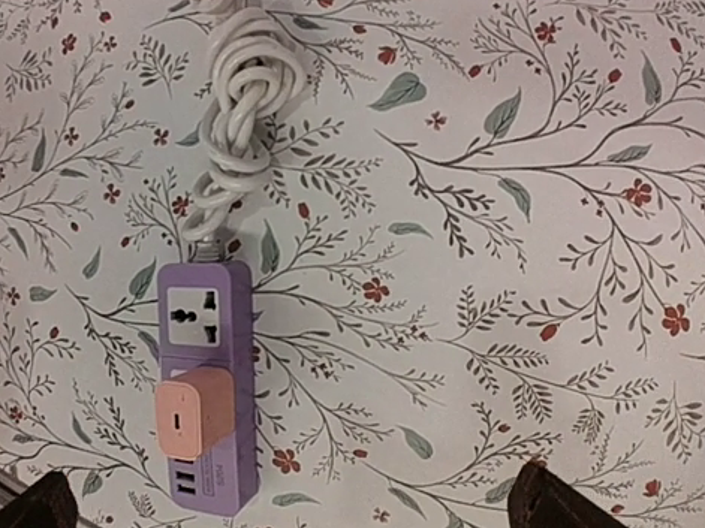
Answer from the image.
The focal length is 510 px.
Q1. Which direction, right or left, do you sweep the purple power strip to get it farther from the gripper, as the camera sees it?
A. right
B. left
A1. B. left

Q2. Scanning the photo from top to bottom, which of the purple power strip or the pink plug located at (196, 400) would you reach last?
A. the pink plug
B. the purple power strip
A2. B. the purple power strip

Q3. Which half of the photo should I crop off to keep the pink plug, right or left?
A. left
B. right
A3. B. right

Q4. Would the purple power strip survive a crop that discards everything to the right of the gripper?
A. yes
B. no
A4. A. yes

